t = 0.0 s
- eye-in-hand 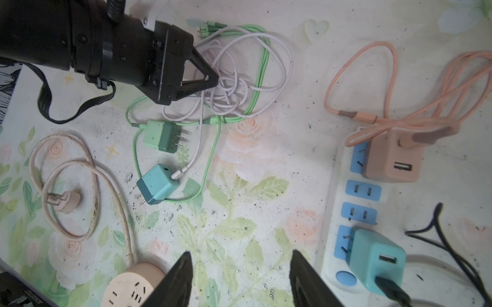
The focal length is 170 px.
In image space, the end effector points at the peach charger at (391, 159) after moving up.
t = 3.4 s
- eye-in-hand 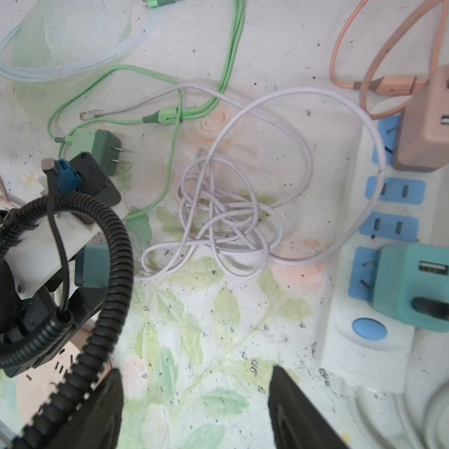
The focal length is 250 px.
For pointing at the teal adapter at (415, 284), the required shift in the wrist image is up.
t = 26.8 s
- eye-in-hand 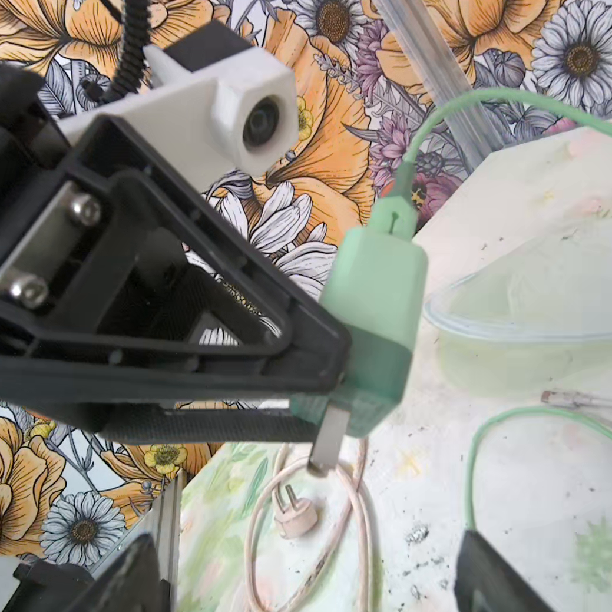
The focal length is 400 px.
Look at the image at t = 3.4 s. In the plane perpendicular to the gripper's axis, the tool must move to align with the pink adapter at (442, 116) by 0.13 metres right and 0.08 metres up.
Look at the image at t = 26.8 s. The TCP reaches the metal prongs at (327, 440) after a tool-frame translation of 0.01 metres right, 0.02 metres up and 0.02 metres forward.
